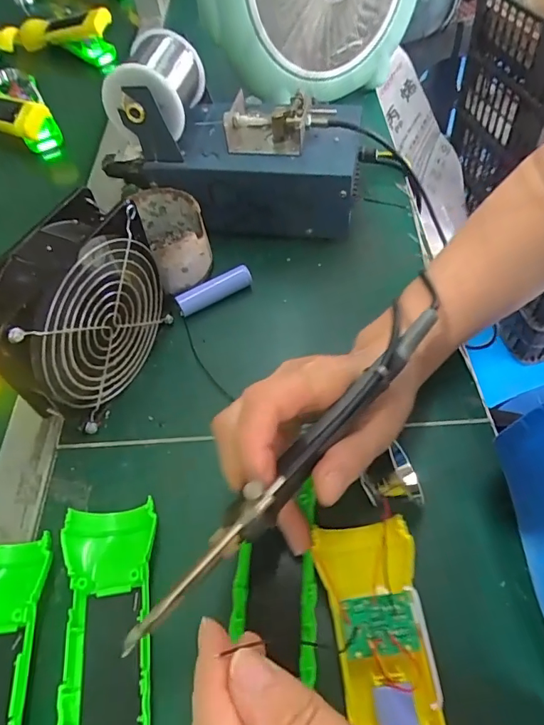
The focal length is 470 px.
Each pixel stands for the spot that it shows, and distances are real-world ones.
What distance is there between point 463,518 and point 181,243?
27.5 centimetres

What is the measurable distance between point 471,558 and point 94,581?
8.46 inches

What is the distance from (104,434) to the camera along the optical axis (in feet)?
1.08

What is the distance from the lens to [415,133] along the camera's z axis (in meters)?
1.11

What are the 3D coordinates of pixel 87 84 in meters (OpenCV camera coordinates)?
(-0.290, -0.436, 0.735)

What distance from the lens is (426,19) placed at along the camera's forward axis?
1.12 m

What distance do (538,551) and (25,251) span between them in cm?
31.5

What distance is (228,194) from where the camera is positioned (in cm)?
39.7

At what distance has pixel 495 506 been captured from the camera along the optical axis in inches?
11.31

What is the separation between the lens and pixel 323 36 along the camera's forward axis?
55.5 cm

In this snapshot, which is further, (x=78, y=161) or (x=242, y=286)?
(x=78, y=161)

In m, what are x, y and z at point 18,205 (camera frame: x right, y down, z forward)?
(-0.345, -0.214, 0.639)

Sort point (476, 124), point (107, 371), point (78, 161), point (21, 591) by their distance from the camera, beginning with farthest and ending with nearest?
point (476, 124), point (78, 161), point (107, 371), point (21, 591)

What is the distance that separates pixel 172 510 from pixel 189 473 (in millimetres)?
26

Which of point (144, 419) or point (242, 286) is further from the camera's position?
point (242, 286)

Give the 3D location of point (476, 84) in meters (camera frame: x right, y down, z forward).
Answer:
(0.483, -0.656, 1.106)

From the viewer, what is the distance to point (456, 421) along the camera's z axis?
317 millimetres

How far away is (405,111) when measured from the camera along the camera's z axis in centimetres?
107.7

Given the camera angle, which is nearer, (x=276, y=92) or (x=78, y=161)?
(x=276, y=92)

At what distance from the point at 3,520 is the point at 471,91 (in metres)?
1.30

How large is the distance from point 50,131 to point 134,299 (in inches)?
15.49

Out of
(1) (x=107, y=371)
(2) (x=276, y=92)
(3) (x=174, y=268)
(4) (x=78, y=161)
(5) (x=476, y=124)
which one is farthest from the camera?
(5) (x=476, y=124)

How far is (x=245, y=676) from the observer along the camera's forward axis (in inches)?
6.15
